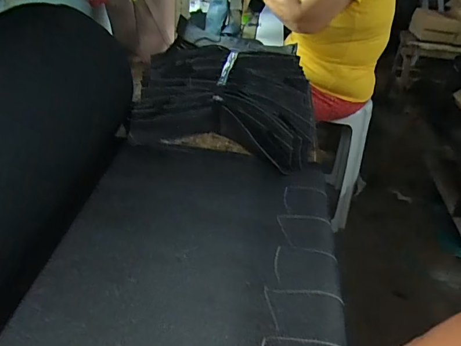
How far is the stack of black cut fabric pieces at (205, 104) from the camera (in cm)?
84.0
